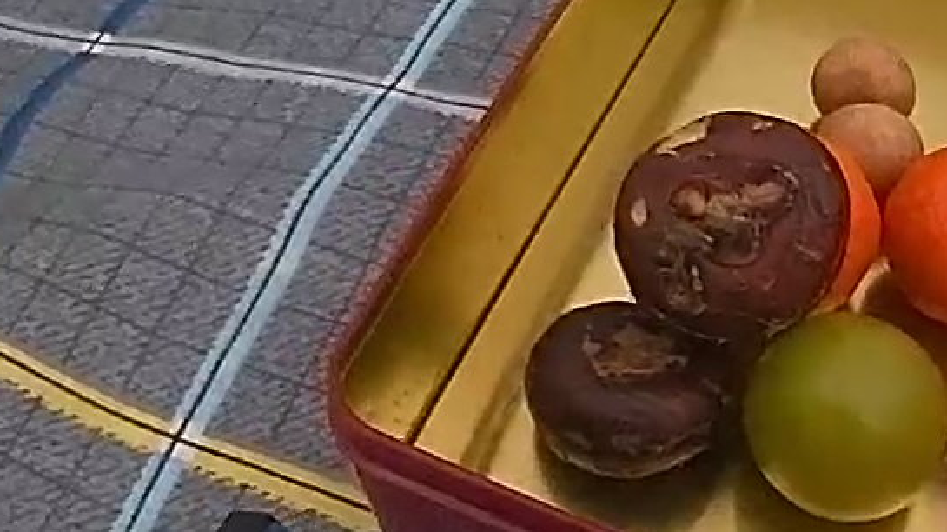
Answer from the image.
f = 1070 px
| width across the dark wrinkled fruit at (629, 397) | 0.035m |
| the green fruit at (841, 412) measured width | 0.038m |
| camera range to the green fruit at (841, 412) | 0.177m |
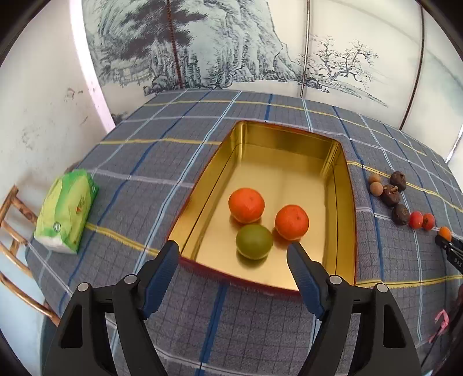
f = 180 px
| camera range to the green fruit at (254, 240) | 0.166m |
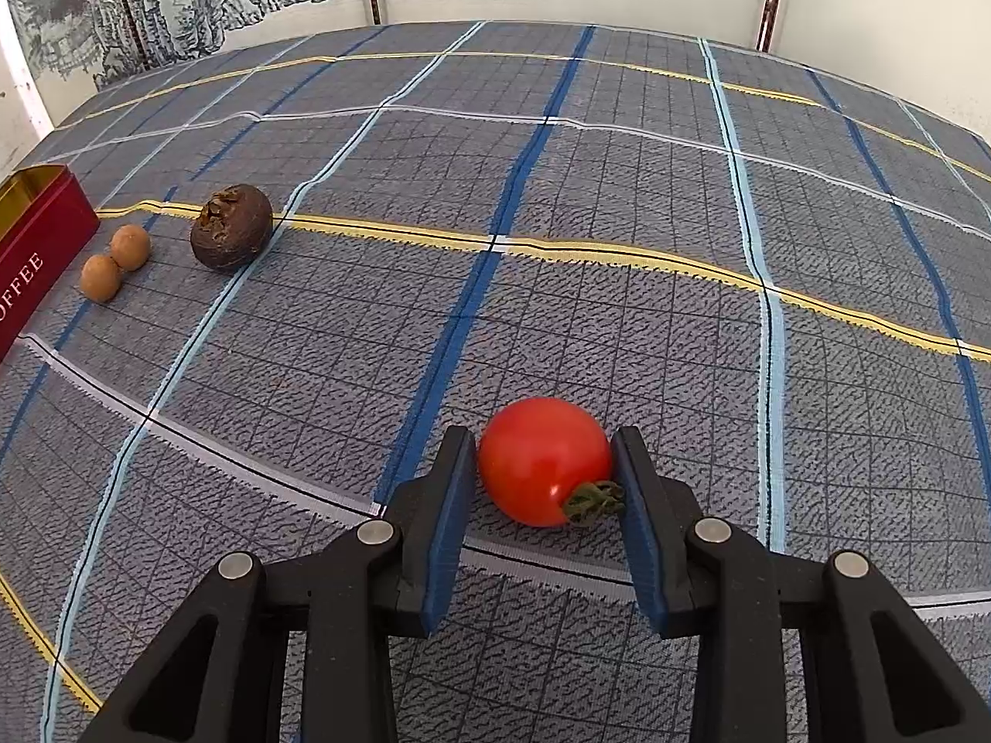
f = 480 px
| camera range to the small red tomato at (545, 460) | 0.100m |
